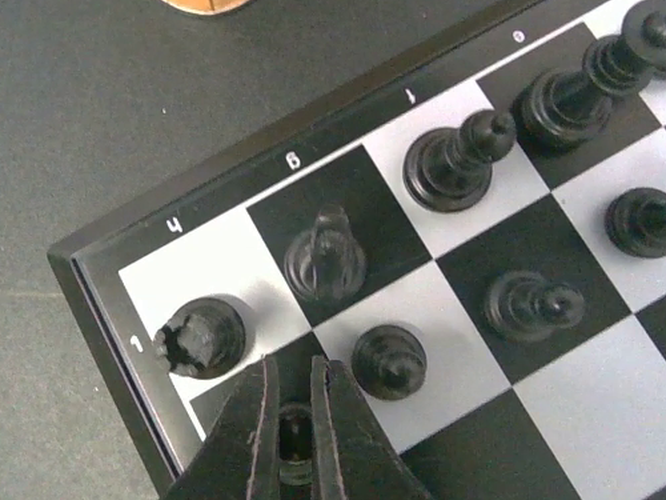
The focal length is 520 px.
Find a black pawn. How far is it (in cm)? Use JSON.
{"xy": [649, 222], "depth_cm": 10.7}
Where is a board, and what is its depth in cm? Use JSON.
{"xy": [574, 430], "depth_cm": 10.9}
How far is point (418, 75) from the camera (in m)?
0.13
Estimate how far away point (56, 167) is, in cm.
14.1
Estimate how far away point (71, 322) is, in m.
0.13
